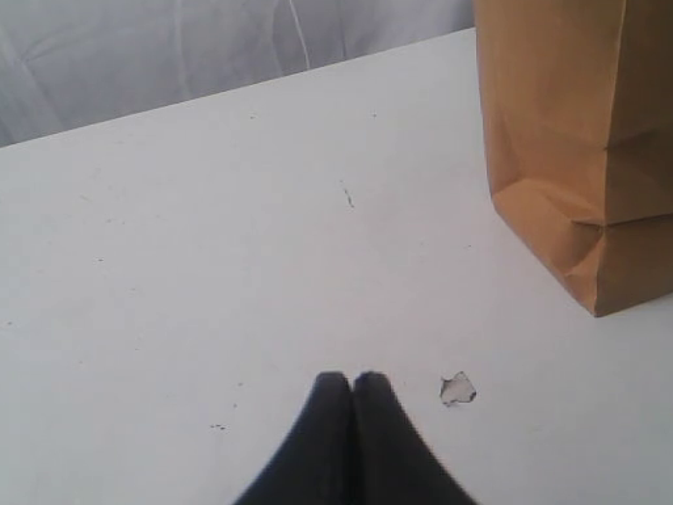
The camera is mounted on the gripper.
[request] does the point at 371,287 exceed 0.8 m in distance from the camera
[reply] no
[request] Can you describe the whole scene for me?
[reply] A white, slightly worn surface with small dark marks and a chipped spot fills most of the view. A brown paper bag stands at the right, and pale, wrinkled material hangs behind the far edge. The dark tips of a gripper reach in from the bottom.
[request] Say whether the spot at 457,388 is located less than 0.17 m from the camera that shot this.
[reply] no
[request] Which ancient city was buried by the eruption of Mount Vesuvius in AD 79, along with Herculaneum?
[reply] Pompeii
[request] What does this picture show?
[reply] It shows a brown paper bag standing on a scuffed white surface, with a dark gripper in the foreground.
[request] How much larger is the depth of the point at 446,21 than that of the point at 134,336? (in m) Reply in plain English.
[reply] I'd say 0.351 m.
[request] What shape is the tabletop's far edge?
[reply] A straight line
